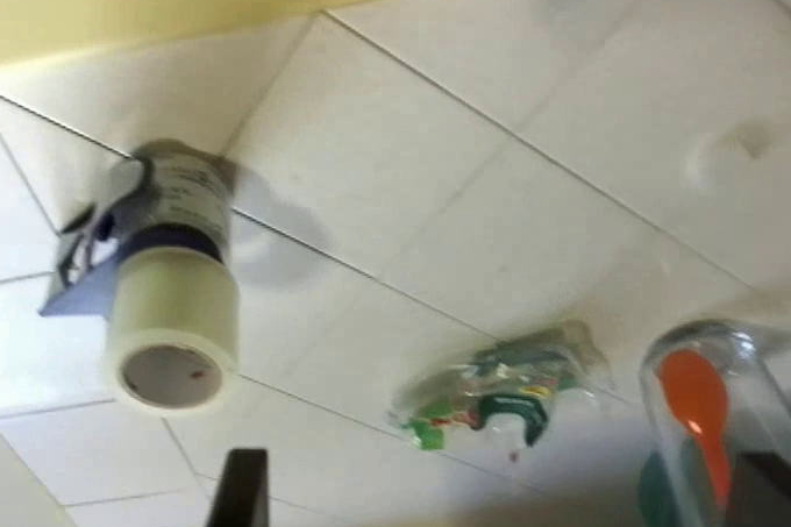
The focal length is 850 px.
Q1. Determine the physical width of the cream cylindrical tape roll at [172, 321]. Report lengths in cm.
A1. 5.4 centimetres

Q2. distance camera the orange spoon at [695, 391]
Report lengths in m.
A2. 0.495 metres

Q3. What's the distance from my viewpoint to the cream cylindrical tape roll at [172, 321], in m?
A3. 0.345 metres

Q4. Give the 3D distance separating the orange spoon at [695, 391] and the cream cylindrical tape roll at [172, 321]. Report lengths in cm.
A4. 31.5 centimetres

